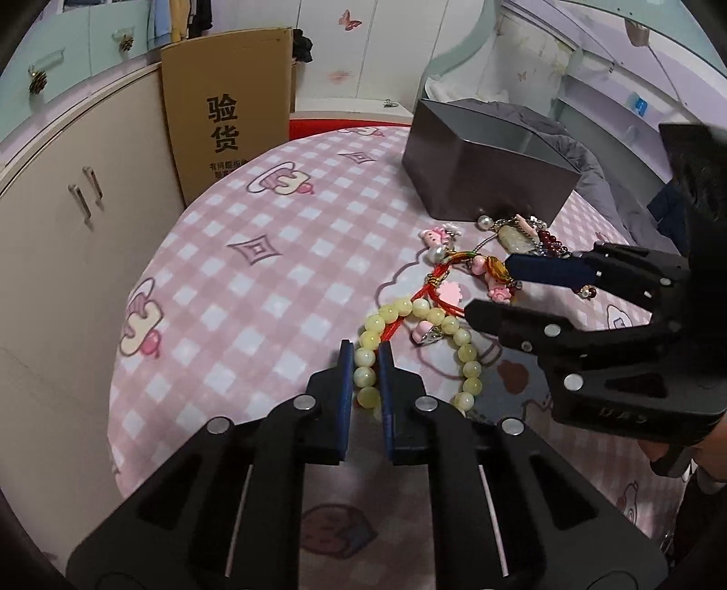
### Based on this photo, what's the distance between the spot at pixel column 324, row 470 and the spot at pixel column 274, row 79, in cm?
around 97.7 cm

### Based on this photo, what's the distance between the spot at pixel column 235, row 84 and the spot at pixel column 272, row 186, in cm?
around 79.5 cm

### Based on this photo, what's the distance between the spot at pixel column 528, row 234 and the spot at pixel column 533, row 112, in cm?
around 168.4 cm

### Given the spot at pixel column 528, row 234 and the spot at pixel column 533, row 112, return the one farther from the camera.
the spot at pixel column 533, row 112

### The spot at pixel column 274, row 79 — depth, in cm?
around 69.4 cm

